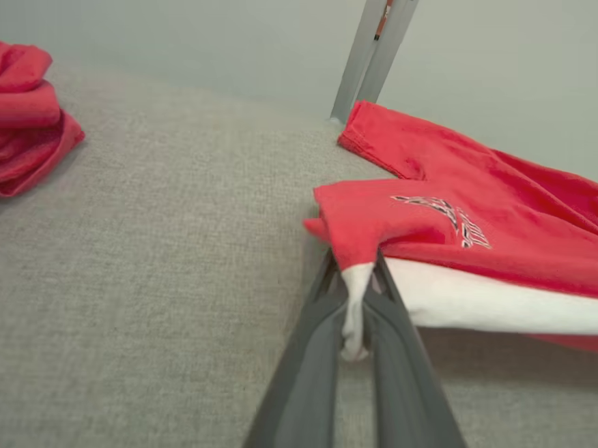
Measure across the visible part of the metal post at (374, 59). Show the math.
Physical span: about 7.6 cm
Endpoints: (350, 49), (390, 66)
Span in the image = sqrt((390 - 350)^2 + (66 - 49)^2) = 43 px
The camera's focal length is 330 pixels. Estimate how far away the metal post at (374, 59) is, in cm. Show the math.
Distance = focal length * physical span / span in the image = 330 * 7.6 / 43 = 58.3 cm
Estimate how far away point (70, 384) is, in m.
0.110
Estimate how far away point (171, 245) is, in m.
0.160
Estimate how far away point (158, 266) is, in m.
0.150
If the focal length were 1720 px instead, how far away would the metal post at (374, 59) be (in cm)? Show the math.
Distance = focal length * physical span / span in the image = 1720 * 7.6 / 43 = 304.0 cm
